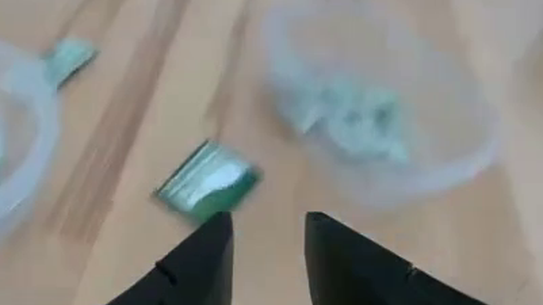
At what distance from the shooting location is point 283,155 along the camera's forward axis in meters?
0.265

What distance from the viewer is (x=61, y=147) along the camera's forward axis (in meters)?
0.228

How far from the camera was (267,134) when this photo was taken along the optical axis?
272mm

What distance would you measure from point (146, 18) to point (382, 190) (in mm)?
204

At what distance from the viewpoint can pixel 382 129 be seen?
29.9 centimetres

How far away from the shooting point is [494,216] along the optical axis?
0.278 meters

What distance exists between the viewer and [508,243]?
0.267 m

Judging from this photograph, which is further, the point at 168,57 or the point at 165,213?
the point at 168,57

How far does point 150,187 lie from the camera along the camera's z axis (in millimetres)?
227

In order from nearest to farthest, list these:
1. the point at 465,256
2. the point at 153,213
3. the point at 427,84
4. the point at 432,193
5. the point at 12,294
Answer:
the point at 12,294 < the point at 153,213 < the point at 465,256 < the point at 432,193 < the point at 427,84

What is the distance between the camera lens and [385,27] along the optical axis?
382 mm

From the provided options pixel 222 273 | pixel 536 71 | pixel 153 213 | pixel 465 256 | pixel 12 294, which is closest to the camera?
pixel 222 273

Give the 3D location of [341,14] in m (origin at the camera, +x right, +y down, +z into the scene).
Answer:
(0.058, -0.117, 0.380)

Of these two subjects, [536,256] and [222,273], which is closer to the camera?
[222,273]

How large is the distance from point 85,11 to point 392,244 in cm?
25.7

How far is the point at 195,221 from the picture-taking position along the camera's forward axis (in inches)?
8.67

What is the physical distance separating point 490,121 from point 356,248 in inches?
11.49

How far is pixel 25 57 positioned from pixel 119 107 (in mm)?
73

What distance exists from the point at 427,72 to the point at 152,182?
23.6 cm

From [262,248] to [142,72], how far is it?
5.52 inches

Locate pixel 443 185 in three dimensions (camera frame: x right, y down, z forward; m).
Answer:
(0.105, 0.020, 0.283)

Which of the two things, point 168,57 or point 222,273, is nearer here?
point 222,273

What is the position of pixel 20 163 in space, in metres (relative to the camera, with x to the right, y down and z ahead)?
(-0.131, 0.006, 0.215)
